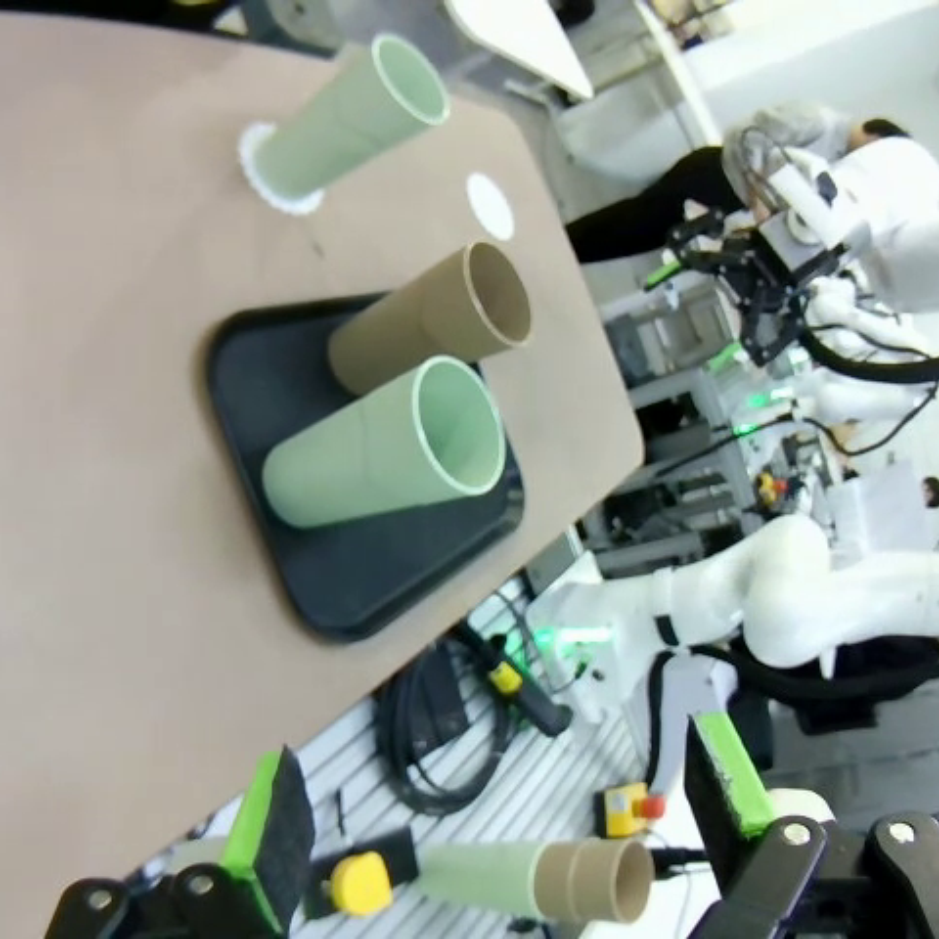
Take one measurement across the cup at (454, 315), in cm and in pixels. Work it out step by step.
Actual size: about 17.0 cm
Opposite edges: (335, 375), (521, 282)
Apparent size = sqrt((521 - 335)^2 + (375 - 282)^2) = 208 px
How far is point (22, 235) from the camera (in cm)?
38.1
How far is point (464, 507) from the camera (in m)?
0.683
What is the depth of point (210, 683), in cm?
42.5
